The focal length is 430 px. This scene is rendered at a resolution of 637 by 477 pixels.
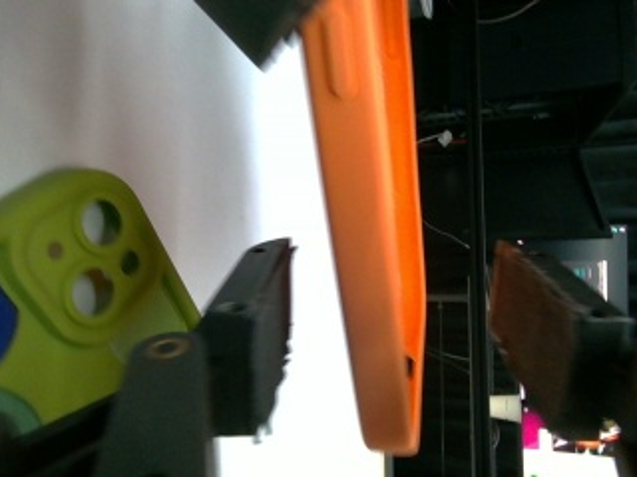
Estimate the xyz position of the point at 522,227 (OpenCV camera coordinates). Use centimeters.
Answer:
(70.6, -3.8, 144.4)

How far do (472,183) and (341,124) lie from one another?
1159mm

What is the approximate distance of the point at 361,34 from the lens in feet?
0.189

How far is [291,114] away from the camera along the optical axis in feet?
0.843

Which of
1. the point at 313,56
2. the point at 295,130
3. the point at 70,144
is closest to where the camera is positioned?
the point at 313,56

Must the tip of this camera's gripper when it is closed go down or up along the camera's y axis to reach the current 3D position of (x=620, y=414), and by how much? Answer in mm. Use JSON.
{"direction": "down", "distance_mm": 19}

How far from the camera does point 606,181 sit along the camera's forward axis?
1.780 m

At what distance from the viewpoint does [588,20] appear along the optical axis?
116.9 cm

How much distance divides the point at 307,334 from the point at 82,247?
0.552 ft

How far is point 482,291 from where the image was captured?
1.160 m

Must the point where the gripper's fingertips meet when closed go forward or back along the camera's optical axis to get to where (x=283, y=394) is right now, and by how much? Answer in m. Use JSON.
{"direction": "forward", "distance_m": 0.116}

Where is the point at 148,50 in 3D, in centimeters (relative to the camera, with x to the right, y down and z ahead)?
(-5.8, -6.4, 15.1)

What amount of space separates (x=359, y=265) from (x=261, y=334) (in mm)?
20

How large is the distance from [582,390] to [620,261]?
66.38 inches

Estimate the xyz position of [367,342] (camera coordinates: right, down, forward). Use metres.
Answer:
(0.010, 0.021, 0.086)

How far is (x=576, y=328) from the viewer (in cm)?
6.6

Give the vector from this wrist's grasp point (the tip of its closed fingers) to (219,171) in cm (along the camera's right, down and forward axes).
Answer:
(-5.9, -3.7, 7.5)

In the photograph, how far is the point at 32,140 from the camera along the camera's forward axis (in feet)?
0.371

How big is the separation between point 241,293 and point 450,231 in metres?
1.487

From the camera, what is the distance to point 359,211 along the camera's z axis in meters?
0.064

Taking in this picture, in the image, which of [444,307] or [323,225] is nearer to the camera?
[323,225]

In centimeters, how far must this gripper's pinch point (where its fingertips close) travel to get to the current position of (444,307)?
184.9

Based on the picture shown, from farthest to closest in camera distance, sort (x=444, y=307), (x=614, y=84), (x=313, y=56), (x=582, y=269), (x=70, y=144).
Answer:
(x=444, y=307) > (x=582, y=269) > (x=614, y=84) > (x=70, y=144) > (x=313, y=56)

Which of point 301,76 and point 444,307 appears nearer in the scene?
point 301,76

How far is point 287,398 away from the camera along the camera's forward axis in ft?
0.764

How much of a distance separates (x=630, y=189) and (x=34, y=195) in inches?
85.24

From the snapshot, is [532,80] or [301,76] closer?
[301,76]
